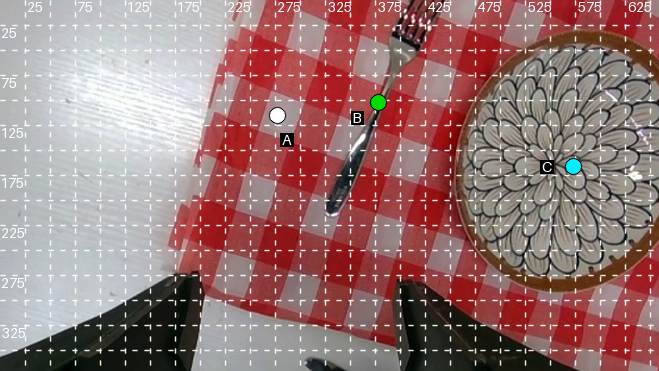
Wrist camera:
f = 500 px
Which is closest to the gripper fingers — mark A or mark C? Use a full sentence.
Between mark A and mark C, the closer to the fingers is mark A.
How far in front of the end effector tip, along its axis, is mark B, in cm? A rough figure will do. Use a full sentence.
The axial distance from the jaws to mark B is 24 centimeters.
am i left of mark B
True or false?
true
